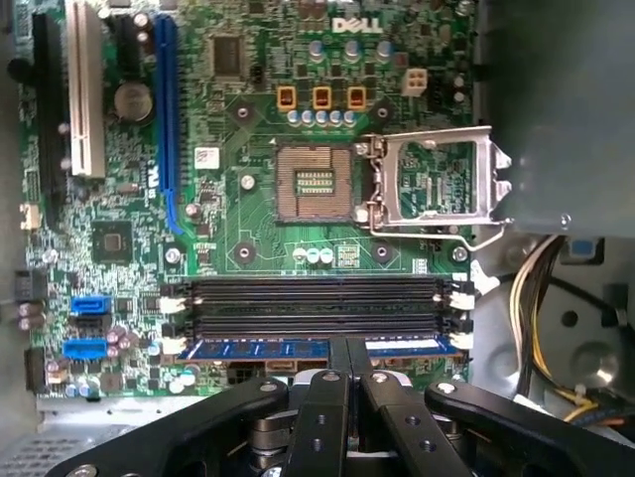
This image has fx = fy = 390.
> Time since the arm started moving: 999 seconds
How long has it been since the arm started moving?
It has been 999 seconds since the arm started moving.
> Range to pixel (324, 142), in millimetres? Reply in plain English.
210 millimetres from the camera.
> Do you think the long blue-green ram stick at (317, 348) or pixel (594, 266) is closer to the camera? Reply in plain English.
That's the long blue-green ram stick at (317, 348).
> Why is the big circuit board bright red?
It isn't red; it's green.
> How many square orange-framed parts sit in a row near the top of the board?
There are three square orange-framed parts in the row.
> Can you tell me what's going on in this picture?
A black gripper reaches toward a Dell computer motherboard inside a metal case, with the processor socket's metal frame swung open and some cables off to the right.
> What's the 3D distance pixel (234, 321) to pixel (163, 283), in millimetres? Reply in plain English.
It's about 45 millimetres.
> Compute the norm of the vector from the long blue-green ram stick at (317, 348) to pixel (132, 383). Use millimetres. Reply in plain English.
It's about 109 millimetres.
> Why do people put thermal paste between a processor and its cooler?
It fills tiny air gaps so heat passes more easily from the processor to the cooler.
